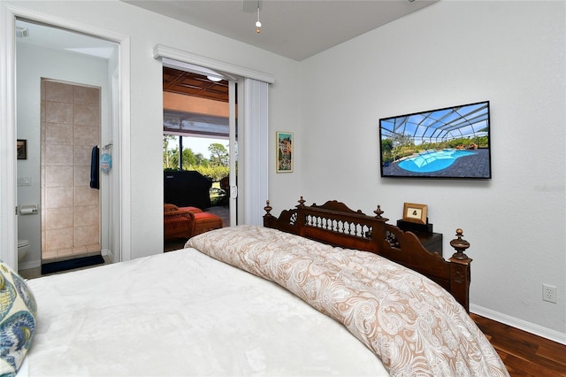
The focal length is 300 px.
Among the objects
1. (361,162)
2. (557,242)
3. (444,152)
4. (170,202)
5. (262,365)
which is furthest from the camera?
(170,202)

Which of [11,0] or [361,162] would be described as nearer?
[11,0]

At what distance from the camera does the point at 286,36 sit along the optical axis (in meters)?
3.26

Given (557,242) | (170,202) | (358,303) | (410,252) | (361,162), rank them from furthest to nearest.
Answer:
(170,202) → (361,162) → (557,242) → (410,252) → (358,303)

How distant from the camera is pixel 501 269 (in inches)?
93.5

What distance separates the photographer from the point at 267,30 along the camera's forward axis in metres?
3.12

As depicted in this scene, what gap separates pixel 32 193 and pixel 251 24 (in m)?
3.25

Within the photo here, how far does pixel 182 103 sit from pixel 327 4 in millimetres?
3165

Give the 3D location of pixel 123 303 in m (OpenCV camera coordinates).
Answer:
(-0.68, 0.49, 1.26)

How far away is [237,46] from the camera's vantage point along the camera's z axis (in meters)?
3.39

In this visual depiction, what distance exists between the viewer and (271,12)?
276 cm

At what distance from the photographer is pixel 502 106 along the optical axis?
2.32 meters

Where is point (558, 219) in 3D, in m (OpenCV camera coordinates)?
(1.95, 0.22, 2.09)

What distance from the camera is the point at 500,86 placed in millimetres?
2318

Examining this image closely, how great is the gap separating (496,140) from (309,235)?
5.47ft

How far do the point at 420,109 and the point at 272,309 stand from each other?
2.45 metres

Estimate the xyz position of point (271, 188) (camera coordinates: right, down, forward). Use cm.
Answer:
(-15, -1, 376)

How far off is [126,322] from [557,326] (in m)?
2.79

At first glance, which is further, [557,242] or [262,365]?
[557,242]

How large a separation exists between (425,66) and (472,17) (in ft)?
1.59

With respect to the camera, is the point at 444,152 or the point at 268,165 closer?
the point at 444,152

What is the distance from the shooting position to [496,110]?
2.35 meters

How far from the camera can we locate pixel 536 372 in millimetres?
1802
